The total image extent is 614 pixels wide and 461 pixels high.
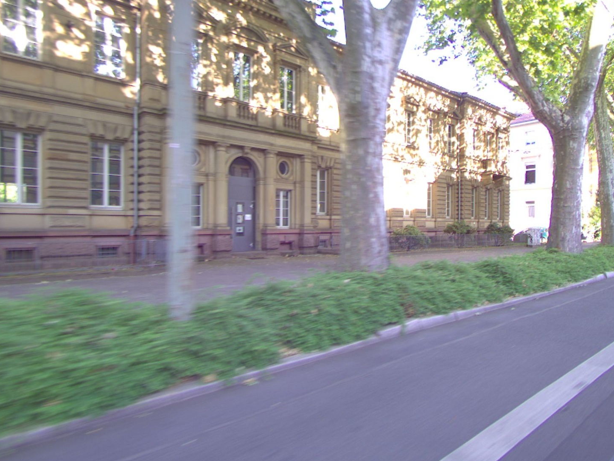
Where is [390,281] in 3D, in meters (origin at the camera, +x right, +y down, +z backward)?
(1.25, 0.73, -6.31)

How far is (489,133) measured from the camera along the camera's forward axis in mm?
32752

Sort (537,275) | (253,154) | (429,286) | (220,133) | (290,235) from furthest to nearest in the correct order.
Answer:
(290,235), (253,154), (220,133), (537,275), (429,286)

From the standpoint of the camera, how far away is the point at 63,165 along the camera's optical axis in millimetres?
13380

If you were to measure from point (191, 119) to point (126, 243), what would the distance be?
11427mm

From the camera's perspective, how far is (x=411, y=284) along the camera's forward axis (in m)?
6.68

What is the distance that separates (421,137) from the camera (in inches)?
1055

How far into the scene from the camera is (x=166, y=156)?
14.8 meters

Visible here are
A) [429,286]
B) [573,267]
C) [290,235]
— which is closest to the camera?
[429,286]

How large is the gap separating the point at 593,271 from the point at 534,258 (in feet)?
5.67

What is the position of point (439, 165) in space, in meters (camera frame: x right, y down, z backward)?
(8.87, -4.19, -28.10)

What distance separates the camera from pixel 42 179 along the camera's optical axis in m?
13.1

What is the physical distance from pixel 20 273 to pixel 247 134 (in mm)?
9061

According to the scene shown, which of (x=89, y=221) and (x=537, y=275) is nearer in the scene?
(x=537, y=275)

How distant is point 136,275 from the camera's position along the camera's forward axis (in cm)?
1122

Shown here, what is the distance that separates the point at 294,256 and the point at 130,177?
6699 mm

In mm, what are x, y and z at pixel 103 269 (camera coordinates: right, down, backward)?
(-5250, 965, -10891)

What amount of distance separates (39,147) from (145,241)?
427 centimetres

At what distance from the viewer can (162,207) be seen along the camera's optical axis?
14897 millimetres

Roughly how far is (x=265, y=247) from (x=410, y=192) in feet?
41.1

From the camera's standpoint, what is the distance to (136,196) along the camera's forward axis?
1476 cm

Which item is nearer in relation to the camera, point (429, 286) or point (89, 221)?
point (429, 286)
